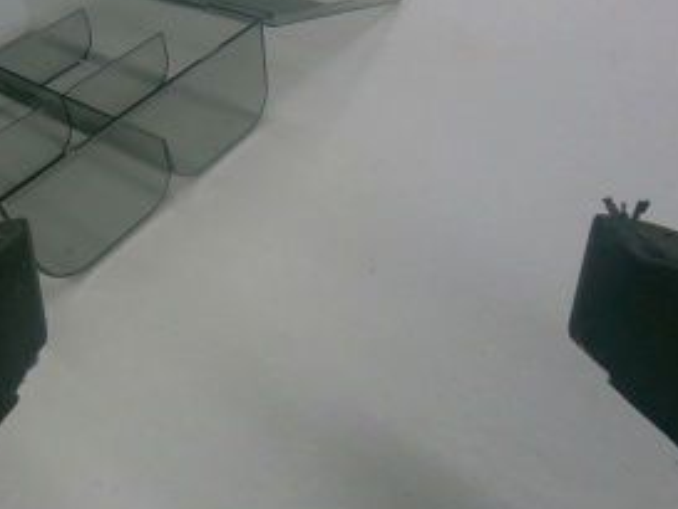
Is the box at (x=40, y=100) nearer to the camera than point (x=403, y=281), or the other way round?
Point (x=403, y=281).
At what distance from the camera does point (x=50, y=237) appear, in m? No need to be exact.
0.16 metres.
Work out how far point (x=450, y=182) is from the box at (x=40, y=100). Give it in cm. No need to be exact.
17 centimetres.
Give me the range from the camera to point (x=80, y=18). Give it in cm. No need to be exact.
26 centimetres.
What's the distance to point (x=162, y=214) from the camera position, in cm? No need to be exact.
20 centimetres.
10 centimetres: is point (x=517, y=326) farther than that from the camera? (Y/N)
Y.
